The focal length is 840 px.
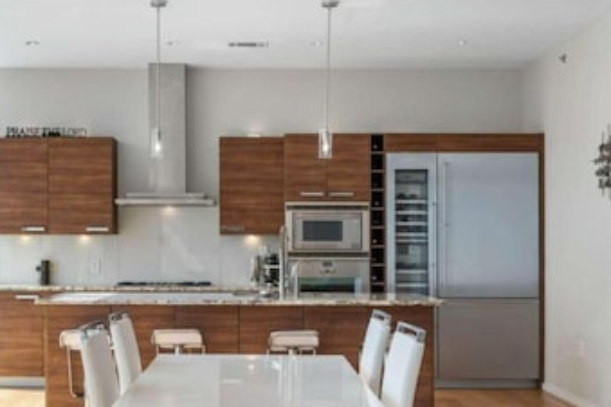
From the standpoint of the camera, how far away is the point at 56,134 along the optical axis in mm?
7743

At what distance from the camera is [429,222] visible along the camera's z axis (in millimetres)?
7538

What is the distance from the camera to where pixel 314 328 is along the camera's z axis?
19.0ft

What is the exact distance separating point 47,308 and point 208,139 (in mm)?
2939

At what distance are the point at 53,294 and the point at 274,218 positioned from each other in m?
2.13

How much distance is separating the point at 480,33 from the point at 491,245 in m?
1.86

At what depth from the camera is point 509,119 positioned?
8.32m

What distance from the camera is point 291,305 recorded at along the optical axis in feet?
18.7

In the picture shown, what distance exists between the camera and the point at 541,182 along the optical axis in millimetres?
7677

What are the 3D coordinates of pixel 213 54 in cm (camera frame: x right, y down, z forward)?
(-83, -133, 758)

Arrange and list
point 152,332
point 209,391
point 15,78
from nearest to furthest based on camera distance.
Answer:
point 209,391 → point 152,332 → point 15,78

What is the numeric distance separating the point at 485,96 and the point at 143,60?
3.29 metres

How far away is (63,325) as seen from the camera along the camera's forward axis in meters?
5.62

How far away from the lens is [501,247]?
7.56 m

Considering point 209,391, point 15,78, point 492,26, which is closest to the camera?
point 209,391

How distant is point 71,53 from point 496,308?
440cm

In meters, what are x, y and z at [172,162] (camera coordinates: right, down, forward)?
(-1.26, -0.38, 7.86)

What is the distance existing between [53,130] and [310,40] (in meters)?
2.62

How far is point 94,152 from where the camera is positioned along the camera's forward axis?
759cm

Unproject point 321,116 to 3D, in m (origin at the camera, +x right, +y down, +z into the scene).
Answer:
(0.15, -0.84, 8.18)

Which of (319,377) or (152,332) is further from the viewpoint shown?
(152,332)

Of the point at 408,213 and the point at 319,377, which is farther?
the point at 408,213

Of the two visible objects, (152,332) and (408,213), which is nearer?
(152,332)
